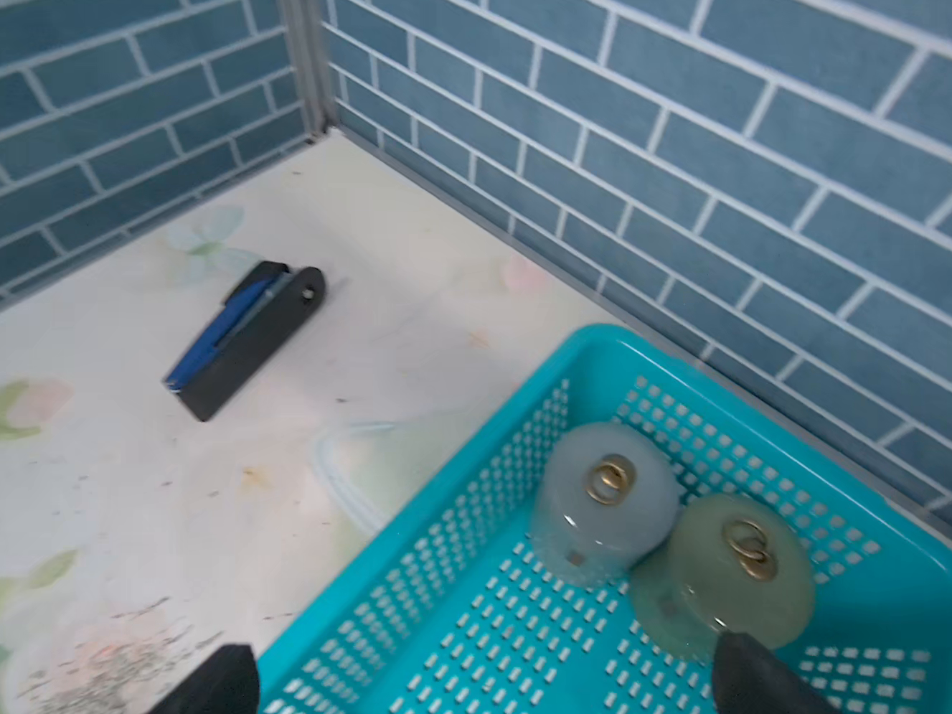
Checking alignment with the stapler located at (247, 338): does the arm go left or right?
left

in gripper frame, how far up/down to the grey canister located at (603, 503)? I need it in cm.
10.3 cm down

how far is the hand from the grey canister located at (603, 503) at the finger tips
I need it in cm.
approximately 20.8 cm

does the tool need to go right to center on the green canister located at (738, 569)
yes

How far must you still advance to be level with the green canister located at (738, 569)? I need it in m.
approximately 0.139 m

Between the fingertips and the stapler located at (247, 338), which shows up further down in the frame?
the fingertips

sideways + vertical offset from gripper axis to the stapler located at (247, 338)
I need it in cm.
19.1 cm left; 6.8 cm down

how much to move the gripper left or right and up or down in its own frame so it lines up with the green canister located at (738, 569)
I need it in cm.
15.2 cm right; 12.6 cm down

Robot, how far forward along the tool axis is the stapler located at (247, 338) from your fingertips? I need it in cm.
approximately 31.7 cm

